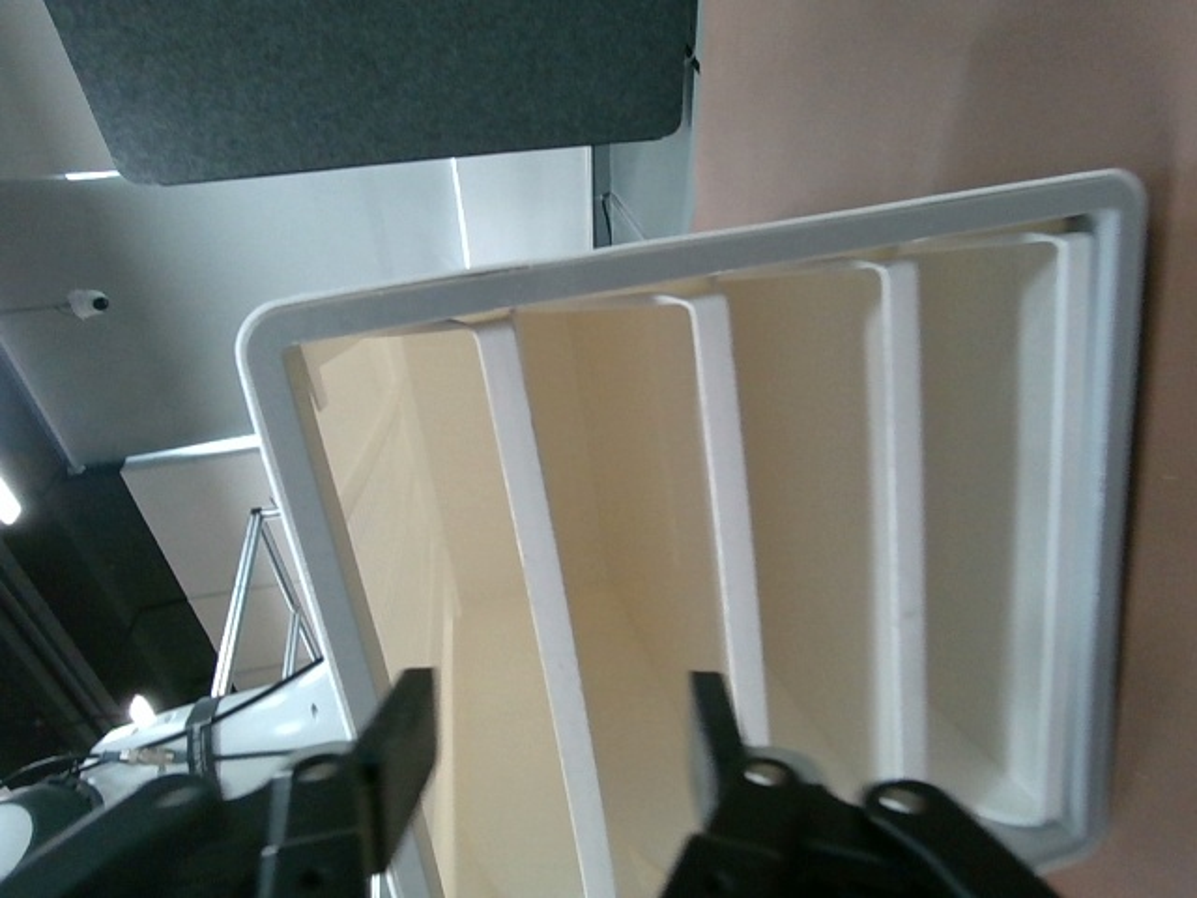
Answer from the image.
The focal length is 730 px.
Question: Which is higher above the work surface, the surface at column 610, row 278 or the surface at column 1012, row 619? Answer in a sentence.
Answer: It's the surface at column 610, row 278.

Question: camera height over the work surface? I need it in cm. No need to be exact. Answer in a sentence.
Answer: The camera is at 24 centimetres.

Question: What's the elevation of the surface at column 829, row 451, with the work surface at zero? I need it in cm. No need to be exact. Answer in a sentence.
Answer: It's 11 centimetres up.

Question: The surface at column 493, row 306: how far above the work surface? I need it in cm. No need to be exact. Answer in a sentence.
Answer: Its height is 23 centimetres.

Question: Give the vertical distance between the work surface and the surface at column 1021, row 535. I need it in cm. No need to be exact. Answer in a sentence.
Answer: It's 3 centimetres up.

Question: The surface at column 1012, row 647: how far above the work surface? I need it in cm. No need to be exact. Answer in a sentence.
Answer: Its height is 3 centimetres.

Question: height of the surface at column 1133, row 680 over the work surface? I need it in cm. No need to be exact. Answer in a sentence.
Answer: Its height is 0 centimetres.

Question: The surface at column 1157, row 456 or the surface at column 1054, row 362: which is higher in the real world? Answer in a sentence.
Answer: It's the surface at column 1054, row 362.

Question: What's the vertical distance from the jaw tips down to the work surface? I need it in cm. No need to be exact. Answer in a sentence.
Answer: The tips are 23 centimetres up.

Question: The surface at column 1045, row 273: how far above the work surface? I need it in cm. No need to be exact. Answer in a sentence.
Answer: It's 3 centimetres up.

